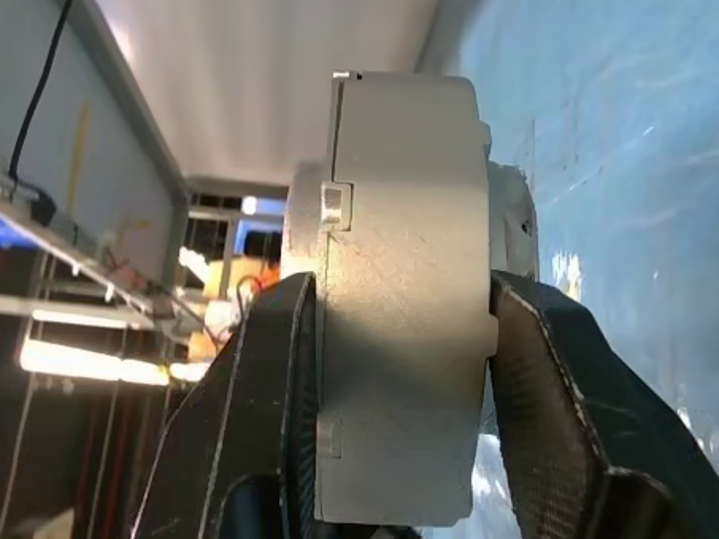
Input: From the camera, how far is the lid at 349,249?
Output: 3.6 inches.
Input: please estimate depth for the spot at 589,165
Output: 11.1 inches.
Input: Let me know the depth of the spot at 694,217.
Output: 8.0 inches.
